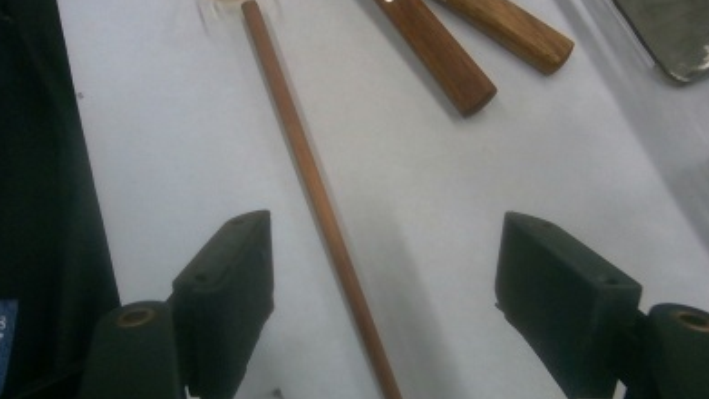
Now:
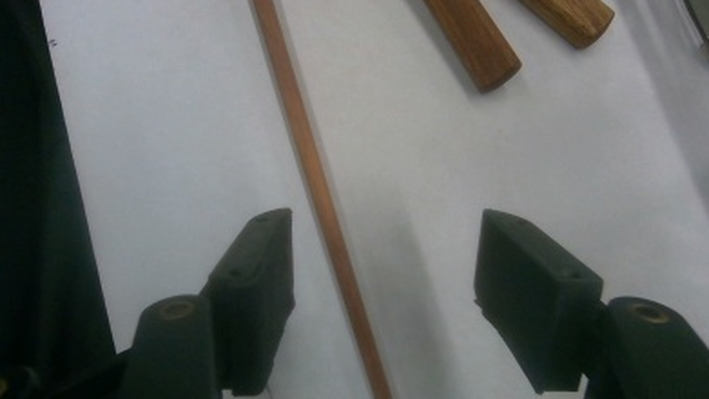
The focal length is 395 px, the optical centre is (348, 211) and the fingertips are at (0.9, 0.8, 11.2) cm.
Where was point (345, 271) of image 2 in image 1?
[351, 282]
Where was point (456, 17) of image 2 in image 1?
[435, 53]
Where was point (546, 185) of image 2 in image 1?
[532, 195]
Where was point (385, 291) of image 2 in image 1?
[390, 299]
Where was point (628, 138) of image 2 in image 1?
[601, 149]
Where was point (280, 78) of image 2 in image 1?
[283, 115]
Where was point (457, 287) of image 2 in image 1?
[458, 293]
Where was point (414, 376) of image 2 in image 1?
[422, 381]
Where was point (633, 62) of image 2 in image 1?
[597, 84]
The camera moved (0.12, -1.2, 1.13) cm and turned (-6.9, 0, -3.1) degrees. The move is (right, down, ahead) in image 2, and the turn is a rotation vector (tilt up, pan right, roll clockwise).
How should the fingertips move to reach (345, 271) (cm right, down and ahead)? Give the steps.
In image 1: (351, 282)
Lens distortion: small
With the camera's turn undone = (351, 282) rotated by (6.9, 0, 3.1) degrees = (348, 234)
Shift in y = 234 - 271 = -37 px
Pixels from centre = 234 - 211 = 23 px
Depth = (focal length * move down - pixels from centre * move ahead) / shift = (395 * (-1.2) - 23 * 1.13) / (-37) = (-474 - 25.99) / (-37) = -499.99 / (-37) = 13.5 cm
Right of the camera = (x - centre x) * depth / focal length = (345 - 348) * 13.5 / 395 = -0.1 cm
Down from the camera = (y - centre y) * depth / focal length = (271 - 211) * 13.5 / 395 = 2.1 cm
Offset = (right, down, depth) - fingertips = (-0.1, 2.1, 13.5) - (0.9, 0.8, 11.2) = (-1.0, 1.3, 2.3) cm
Between the fingers? no
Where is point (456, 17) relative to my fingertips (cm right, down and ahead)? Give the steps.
In image 1: (435, 53)
Lens distortion: small
With the camera's turn undone = (435, 53) rotated by (6.9, 0, 3.1) degrees = (450, 0)
Shift in y = 0 - 17 = -17 px
Pixels from centre = 0 - 211 = -211 px
Depth = (focal length * move down - pixels from centre * move ahead) / shift = (395 * (-1.2) - (-211) * 1.13) / (-17) = (-474 - (-238.43)) / (-17) = -235.57 / (-17) = 13.9 cm
Right of the camera = (x - centre x) * depth / focal length = (456 - 348) * 13.9 / 395 = 3.8 cm
Down from the camera = (y - centre y) * depth / focal length = (17 - 211) * 13.9 / 395 = -6.8 cm
Offset = (right, down, depth) - fingertips = (3.8, -6.8, 13.9) - (0.9, 0.8, 11.2) = (2.9, -7.6, 2.7) cm
Between the fingers? no
